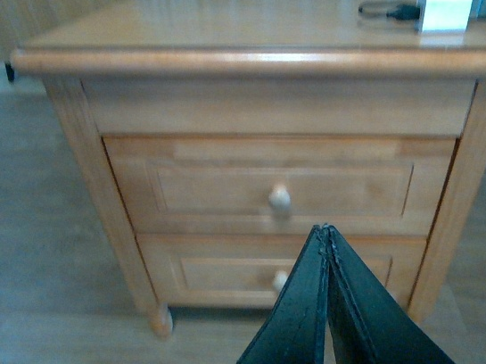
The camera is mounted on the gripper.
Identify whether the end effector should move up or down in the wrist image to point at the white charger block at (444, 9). Up.
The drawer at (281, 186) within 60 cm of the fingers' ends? Yes.
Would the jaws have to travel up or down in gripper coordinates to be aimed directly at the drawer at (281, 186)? Down.
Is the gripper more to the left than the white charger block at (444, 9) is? Yes.
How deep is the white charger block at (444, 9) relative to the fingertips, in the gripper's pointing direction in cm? 28.3 cm.
